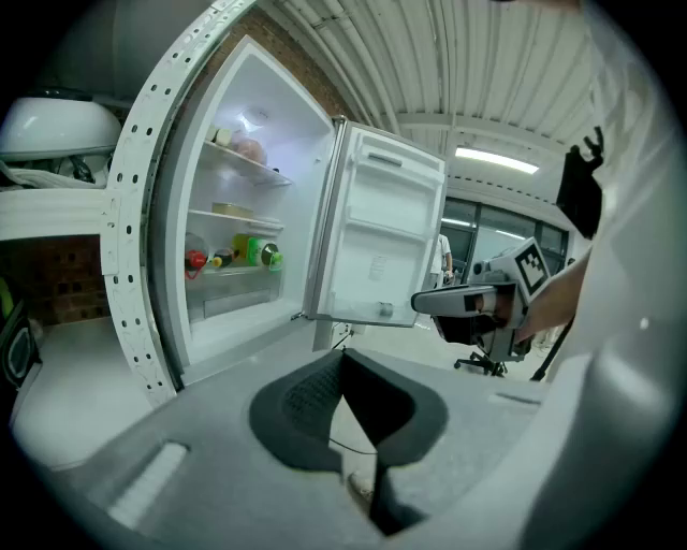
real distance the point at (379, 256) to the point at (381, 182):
28.9 centimeters
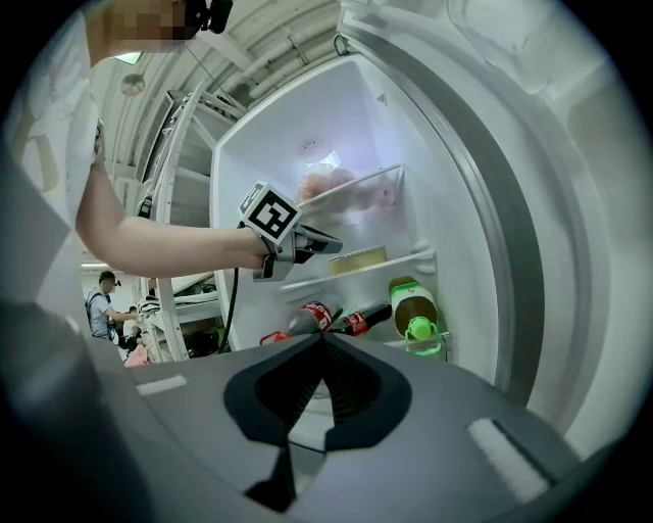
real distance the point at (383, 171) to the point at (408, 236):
27.6 centimeters
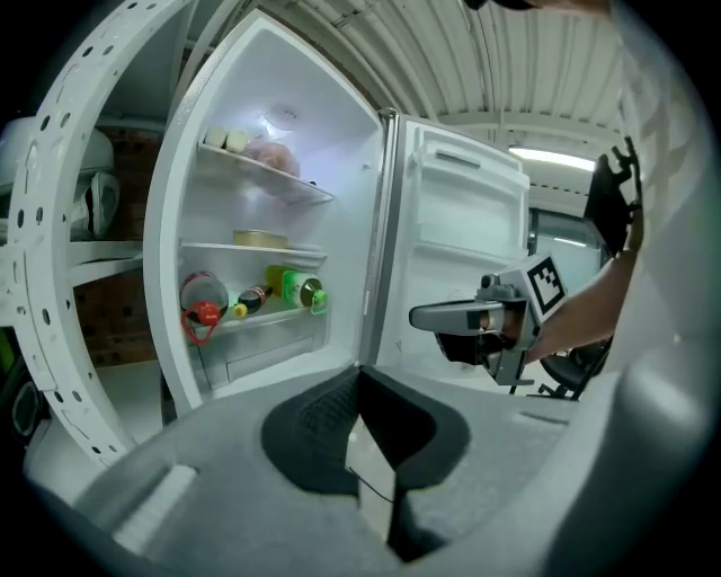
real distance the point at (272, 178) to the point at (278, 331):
42.5 centimeters
